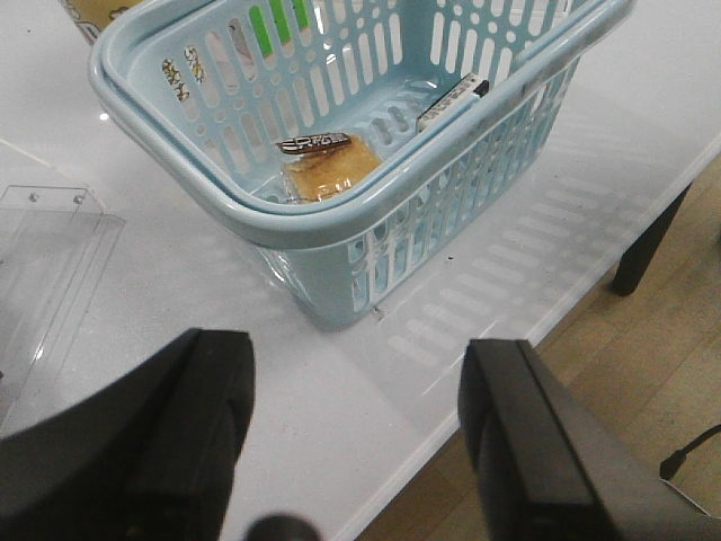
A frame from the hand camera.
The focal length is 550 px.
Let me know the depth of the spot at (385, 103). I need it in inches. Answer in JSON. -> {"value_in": 21.6}
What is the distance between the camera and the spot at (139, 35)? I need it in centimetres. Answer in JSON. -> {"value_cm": 36.2}
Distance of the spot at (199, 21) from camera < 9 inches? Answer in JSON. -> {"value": false}
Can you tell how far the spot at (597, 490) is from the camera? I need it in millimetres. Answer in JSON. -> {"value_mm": 71}
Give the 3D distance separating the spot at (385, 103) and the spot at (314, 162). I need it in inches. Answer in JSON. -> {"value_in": 5.6}
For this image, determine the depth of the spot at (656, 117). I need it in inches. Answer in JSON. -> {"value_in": 20.4}
